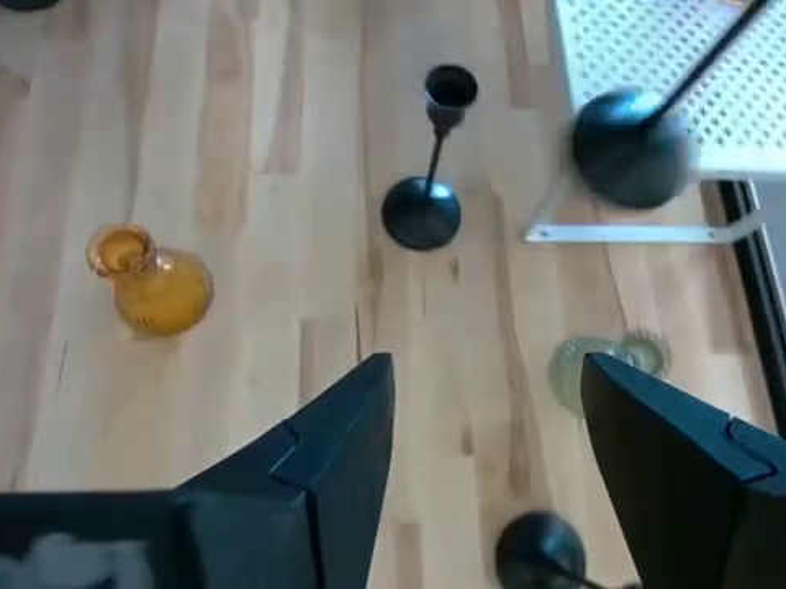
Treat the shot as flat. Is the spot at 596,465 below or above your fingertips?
The spot at 596,465 appears below the fingertips in the shot.
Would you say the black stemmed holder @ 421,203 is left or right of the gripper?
Left, that's it.
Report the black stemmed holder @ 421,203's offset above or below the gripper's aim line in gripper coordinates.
Move the gripper 33 mm down.
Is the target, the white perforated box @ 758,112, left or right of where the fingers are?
Should be right.
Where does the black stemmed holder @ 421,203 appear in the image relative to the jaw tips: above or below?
In the image, the black stemmed holder @ 421,203 is above the jaw tips.
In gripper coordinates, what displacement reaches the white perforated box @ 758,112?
You'd move 217 mm right, 43 mm up and 314 mm forward.
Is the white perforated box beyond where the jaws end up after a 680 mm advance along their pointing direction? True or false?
false
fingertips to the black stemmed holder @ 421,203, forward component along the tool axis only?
Around 350 mm to go.
